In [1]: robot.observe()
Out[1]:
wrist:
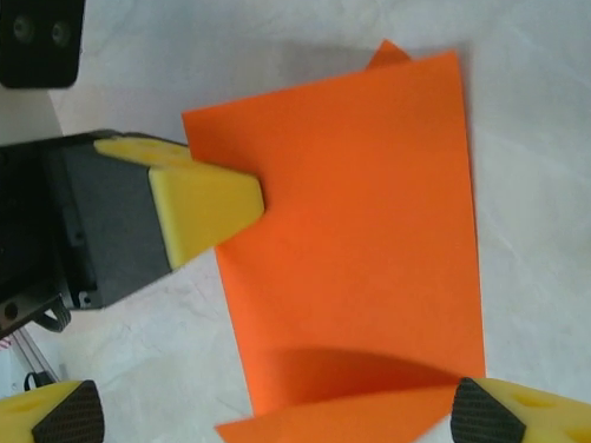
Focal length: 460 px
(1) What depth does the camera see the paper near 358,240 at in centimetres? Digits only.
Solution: 15.6
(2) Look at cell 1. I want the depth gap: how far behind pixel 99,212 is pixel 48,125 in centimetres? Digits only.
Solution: 3.1
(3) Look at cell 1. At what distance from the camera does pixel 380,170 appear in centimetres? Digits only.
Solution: 15.0
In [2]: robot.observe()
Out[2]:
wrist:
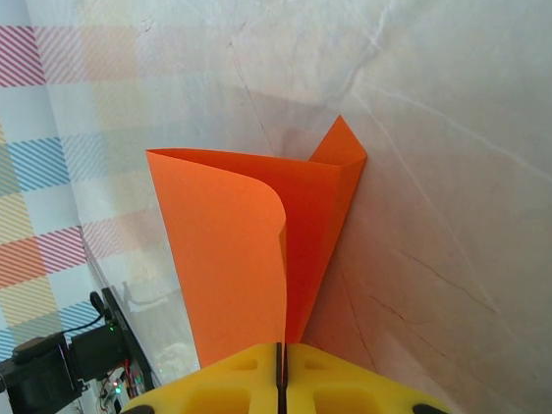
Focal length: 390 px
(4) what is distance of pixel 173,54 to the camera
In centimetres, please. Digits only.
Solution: 16.7
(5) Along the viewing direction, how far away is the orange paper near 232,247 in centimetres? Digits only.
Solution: 11.4
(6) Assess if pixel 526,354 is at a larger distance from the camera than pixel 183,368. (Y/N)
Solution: N.
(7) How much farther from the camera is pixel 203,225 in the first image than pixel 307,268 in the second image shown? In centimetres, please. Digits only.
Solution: 5.4
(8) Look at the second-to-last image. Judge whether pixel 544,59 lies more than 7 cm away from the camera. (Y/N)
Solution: Y.
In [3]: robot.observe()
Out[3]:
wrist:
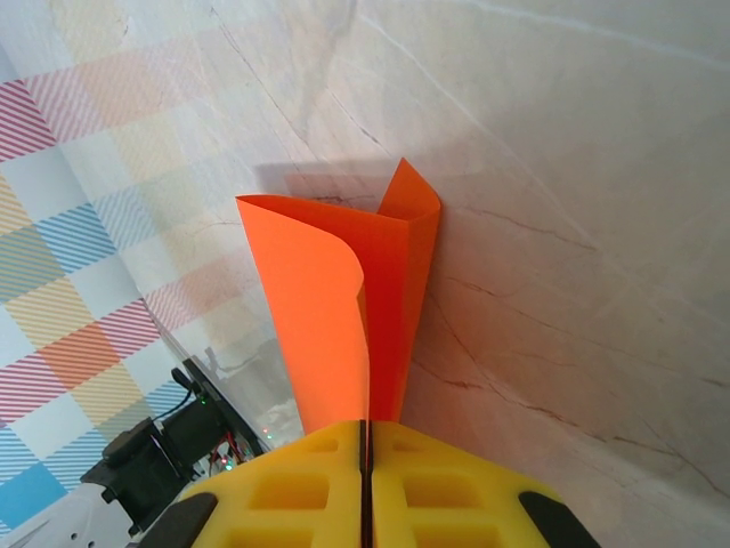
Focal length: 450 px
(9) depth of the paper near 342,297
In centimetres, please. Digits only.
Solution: 10.2
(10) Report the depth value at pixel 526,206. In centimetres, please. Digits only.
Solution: 6.8
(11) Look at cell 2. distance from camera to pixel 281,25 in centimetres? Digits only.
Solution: 10.3
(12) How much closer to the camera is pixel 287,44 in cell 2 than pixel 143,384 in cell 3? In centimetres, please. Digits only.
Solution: 69.6
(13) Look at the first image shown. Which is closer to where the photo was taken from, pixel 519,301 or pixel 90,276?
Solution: pixel 519,301
